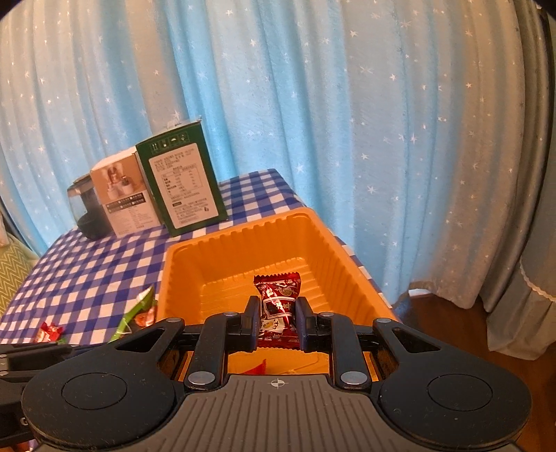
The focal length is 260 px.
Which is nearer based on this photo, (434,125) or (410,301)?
(434,125)

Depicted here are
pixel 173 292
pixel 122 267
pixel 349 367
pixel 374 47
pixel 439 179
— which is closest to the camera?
pixel 349 367

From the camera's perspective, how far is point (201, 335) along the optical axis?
0.08m

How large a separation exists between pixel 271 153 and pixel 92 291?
0.59 m

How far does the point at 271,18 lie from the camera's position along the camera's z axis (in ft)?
1.76

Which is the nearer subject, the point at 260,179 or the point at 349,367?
the point at 349,367

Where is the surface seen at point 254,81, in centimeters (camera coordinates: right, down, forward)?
(-5.7, -42.4, 60.1)

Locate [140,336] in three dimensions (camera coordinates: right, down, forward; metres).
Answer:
(-0.046, 0.033, 0.076)

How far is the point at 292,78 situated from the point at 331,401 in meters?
0.79

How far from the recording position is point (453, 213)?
2.817 feet

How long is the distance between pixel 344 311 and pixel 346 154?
59.9 centimetres

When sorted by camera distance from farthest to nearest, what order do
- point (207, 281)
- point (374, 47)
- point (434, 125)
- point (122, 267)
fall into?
point (434, 125), point (374, 47), point (122, 267), point (207, 281)

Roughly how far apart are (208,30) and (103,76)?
0.38 meters

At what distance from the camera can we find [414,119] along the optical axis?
0.64m

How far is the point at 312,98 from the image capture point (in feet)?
2.17

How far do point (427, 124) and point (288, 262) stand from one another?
2.153ft

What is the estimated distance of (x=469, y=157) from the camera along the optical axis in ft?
2.32

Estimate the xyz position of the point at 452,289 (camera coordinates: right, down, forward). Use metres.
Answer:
(0.834, 0.229, 1.014)

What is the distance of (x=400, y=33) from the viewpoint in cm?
49.0

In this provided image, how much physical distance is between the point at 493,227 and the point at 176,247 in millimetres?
1049

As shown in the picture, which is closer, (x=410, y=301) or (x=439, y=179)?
(x=439, y=179)

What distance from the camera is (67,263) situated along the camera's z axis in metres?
0.51

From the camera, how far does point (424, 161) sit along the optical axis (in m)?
0.72
